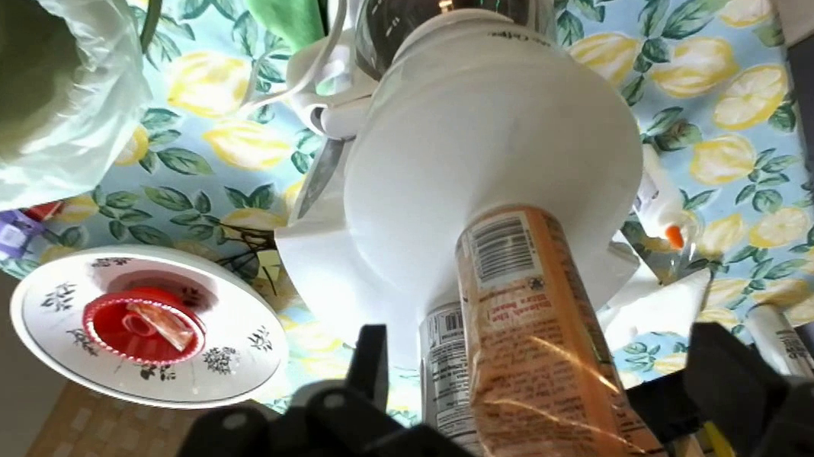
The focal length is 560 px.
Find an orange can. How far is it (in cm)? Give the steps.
Pixel: (523, 340)
Endpoints: (469, 385), (598, 326)
Size in the image = √((598 - 469)² + (385 - 326)²) = 142 px
True size ≈ 5.8 cm
Depth = focal length × true size / size in the image = 560 × 5.8 / 142 = 22.9 cm
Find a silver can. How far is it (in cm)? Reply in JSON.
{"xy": [443, 362], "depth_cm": 31.0}
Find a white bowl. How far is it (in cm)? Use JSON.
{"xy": [43, 340], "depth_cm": 72.3}
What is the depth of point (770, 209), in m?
0.713
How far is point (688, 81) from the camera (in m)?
0.581
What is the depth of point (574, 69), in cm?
24.2
